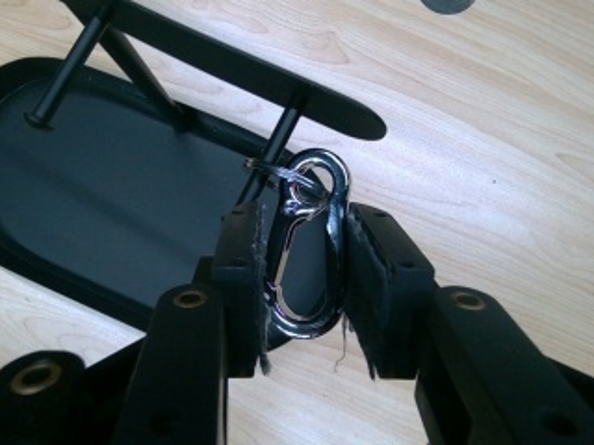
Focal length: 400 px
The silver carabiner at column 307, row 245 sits 30.0 centimetres from the camera.
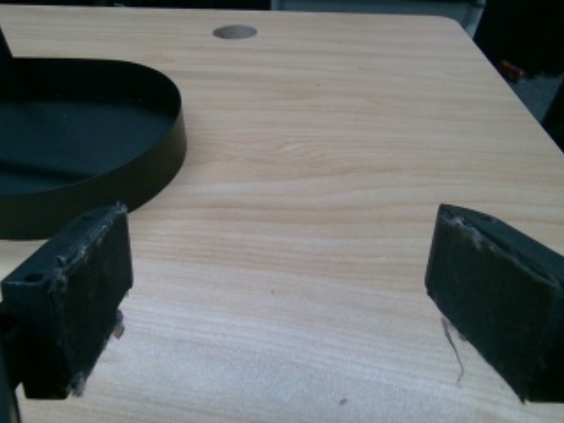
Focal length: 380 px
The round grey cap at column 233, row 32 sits 42.0 centimetres from the camera.
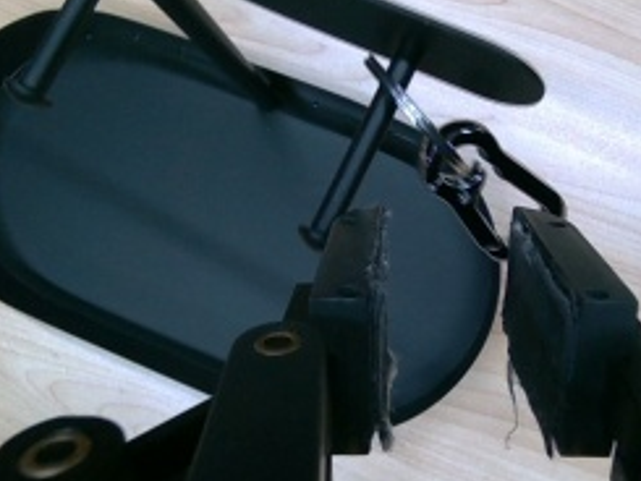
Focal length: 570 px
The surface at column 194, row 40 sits 22.5 centimetres from the camera.
